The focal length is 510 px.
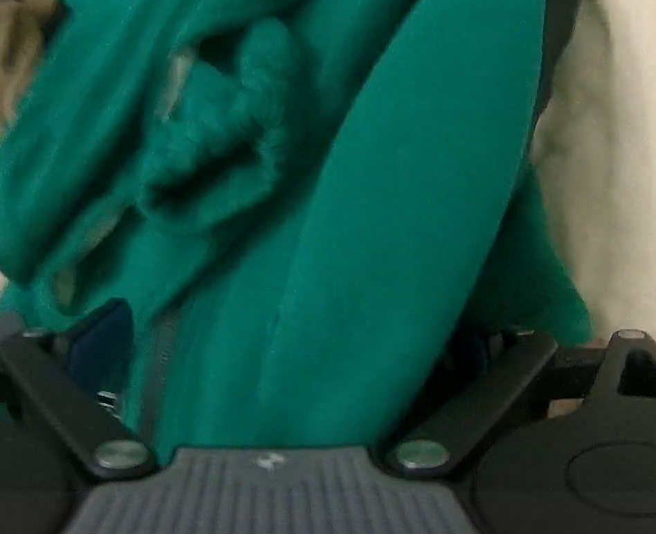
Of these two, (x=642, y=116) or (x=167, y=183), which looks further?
(x=167, y=183)

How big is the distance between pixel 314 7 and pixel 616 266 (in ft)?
0.615

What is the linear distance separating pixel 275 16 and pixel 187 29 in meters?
0.046

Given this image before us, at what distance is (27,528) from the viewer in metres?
0.045

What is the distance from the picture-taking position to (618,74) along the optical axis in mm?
166

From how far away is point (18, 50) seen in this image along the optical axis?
1.736 ft

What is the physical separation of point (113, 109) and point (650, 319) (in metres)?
0.261

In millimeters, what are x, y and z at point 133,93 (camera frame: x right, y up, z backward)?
(-100, 88, -239)

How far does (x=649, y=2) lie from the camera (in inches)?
6.29

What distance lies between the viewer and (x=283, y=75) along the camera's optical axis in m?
0.211

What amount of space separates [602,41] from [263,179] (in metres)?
0.156

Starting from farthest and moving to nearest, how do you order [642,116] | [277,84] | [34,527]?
1. [277,84]
2. [642,116]
3. [34,527]

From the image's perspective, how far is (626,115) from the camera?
0.528ft

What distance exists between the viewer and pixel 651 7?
0.159 metres

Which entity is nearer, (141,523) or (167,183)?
(141,523)

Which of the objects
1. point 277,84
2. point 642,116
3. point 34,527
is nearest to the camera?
point 34,527

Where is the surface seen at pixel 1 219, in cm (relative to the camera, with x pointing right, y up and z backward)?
(-19.0, 2.2, -25.4)

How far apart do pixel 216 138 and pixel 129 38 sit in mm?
97

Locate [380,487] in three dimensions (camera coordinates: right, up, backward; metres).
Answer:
(0.007, -0.028, -0.060)

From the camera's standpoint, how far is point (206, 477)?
0.194 feet

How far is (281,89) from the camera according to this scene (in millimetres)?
208

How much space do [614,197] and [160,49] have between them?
0.224 m

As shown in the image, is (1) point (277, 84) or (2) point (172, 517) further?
(1) point (277, 84)
